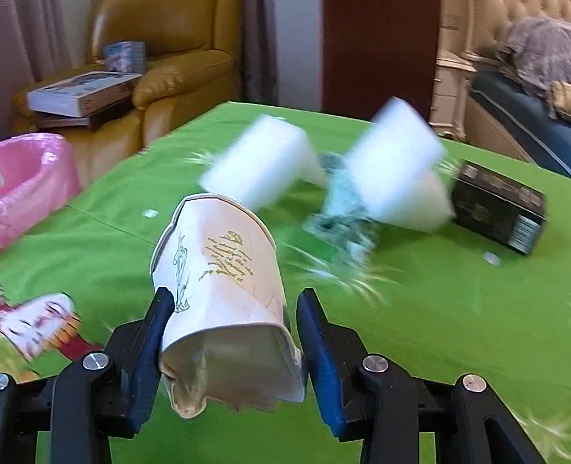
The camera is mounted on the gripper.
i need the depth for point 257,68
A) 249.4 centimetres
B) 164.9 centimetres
B)
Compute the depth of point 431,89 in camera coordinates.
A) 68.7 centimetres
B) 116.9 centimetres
A)
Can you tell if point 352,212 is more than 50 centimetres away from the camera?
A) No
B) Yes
A)
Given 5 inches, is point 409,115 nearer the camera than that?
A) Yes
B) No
B)
